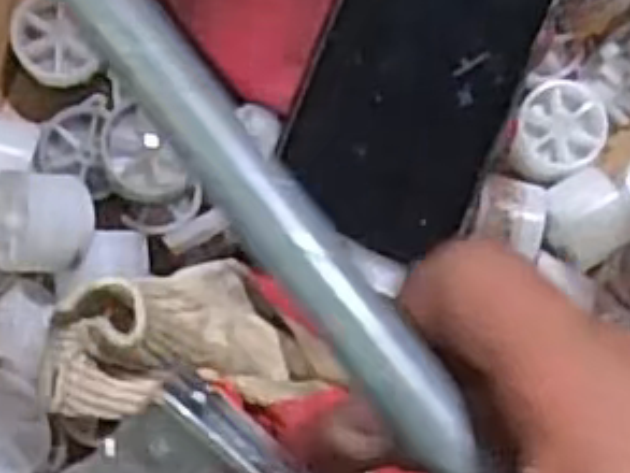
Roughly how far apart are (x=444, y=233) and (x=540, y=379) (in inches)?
9.43

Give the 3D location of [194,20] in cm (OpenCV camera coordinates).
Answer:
(-4.2, -7.4, 43.4)

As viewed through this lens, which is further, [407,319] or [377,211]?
[377,211]

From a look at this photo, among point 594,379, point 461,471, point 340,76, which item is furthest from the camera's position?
point 340,76

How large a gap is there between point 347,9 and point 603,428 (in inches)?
10.75

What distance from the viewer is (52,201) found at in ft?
1.386

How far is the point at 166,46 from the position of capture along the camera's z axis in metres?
0.252

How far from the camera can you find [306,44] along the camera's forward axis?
0.450m

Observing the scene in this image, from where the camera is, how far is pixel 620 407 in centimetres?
20.8

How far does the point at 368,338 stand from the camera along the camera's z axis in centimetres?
24.3

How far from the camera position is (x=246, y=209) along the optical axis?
249 mm

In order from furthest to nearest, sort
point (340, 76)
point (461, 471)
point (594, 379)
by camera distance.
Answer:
point (340, 76)
point (461, 471)
point (594, 379)

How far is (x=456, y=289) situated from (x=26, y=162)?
244 millimetres

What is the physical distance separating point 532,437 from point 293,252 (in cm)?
6.2

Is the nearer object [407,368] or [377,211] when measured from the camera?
[407,368]

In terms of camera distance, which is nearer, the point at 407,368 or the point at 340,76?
the point at 407,368

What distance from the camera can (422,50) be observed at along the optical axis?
45.5cm

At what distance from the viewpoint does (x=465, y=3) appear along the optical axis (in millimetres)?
459

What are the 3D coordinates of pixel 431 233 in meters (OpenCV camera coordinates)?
(0.043, -0.001, 0.454)

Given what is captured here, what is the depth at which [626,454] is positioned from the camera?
202mm

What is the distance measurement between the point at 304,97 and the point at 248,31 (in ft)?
0.100

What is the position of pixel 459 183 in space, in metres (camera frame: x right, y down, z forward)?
(0.053, -0.019, 0.458)

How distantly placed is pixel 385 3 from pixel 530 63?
0.207 ft
